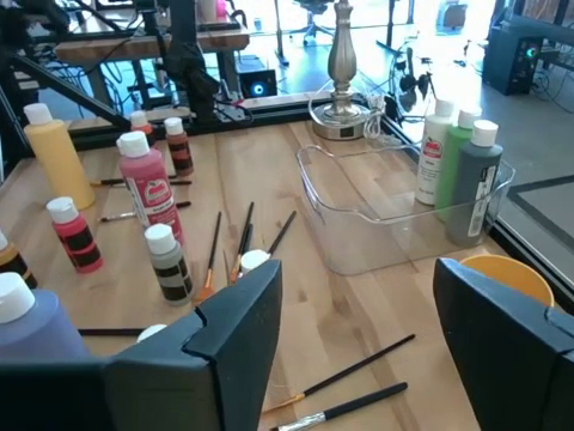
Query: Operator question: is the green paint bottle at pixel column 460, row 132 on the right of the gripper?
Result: yes
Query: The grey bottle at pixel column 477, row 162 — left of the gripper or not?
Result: no
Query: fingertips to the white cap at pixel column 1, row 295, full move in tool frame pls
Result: left by 8.7 in, down by 3.2 in and forward by 4.6 in
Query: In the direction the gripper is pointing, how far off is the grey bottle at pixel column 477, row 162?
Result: 13.8 in
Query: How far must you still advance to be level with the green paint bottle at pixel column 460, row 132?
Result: 15.7 in
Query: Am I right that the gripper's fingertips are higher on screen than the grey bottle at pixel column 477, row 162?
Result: no
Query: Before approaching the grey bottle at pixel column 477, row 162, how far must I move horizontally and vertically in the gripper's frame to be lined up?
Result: right by 6.3 in and down by 1.9 in
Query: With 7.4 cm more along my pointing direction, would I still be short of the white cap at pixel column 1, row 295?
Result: yes
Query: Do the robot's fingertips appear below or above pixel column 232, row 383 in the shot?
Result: above
